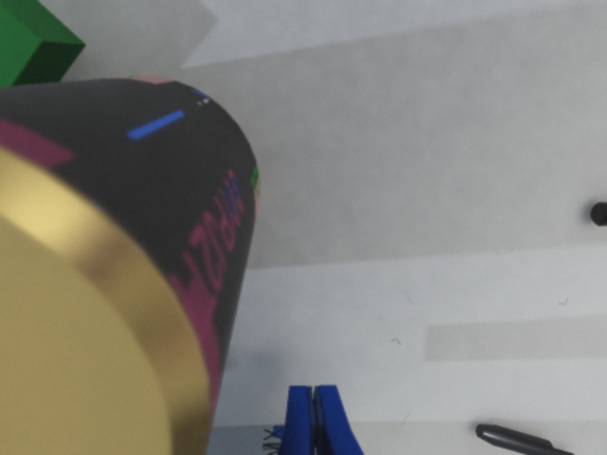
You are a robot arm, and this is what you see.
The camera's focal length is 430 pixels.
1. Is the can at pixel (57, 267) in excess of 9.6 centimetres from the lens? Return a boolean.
False
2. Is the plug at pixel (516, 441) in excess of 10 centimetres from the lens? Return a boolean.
True
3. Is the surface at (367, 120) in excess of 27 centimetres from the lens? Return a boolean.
False
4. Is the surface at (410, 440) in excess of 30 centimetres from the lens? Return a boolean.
False
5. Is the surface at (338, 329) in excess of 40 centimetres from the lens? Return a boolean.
False
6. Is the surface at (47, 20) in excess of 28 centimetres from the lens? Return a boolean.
False
